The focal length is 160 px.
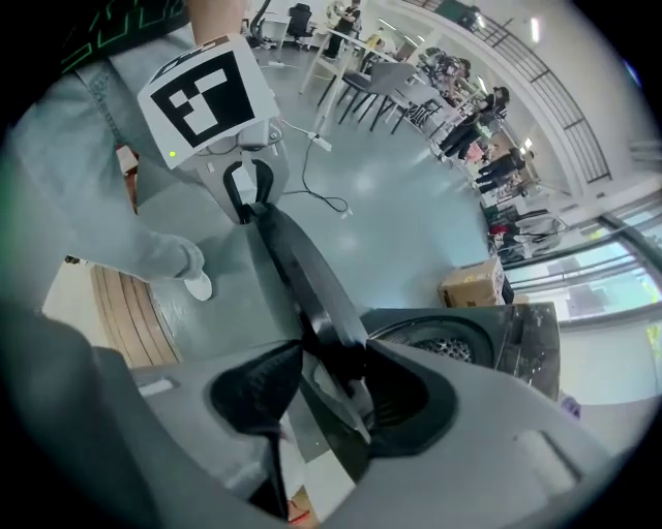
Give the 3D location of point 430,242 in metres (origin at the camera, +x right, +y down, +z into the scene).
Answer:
(0.980, -0.220, 1.379)

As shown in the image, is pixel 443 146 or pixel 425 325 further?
pixel 443 146

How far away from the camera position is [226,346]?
614 mm

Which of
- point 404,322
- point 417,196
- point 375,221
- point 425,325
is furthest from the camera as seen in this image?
point 417,196

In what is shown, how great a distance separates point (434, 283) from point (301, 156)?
1.542 metres

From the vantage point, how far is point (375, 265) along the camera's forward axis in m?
1.047

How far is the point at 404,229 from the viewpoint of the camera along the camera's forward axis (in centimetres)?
125.1

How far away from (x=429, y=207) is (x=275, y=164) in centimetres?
188.8

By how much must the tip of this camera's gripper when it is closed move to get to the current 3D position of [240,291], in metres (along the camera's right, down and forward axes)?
(-0.439, 0.082, 0.590)

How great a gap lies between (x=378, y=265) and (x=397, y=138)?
6.213 ft

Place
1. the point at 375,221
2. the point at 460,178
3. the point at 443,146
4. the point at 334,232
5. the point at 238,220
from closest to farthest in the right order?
1. the point at 238,220
2. the point at 334,232
3. the point at 375,221
4. the point at 443,146
5. the point at 460,178

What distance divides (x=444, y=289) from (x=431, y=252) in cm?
37.2

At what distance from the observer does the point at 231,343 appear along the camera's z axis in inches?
24.67

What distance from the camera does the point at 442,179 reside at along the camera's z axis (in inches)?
75.92

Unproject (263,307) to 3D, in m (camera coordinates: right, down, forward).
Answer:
(-0.338, 0.213, 0.722)

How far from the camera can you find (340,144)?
1.190 metres

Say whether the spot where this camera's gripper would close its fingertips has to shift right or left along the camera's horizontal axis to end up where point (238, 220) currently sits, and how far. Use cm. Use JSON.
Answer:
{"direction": "left", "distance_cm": 12.3}

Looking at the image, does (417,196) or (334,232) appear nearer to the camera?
(334,232)

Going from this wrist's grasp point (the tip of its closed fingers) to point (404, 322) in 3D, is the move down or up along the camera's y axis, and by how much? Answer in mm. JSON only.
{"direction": "down", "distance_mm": 202}

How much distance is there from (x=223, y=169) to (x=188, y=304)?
2.577 ft

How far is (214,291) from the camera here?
0.649 m

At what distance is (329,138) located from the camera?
1.151 meters

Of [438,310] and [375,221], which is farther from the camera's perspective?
[375,221]

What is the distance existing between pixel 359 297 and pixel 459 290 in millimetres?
918

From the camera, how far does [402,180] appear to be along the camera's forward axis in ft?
4.684

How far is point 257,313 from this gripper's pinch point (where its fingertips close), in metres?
0.723

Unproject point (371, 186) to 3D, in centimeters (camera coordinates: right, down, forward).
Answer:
(33.9, -65.6, 120.6)
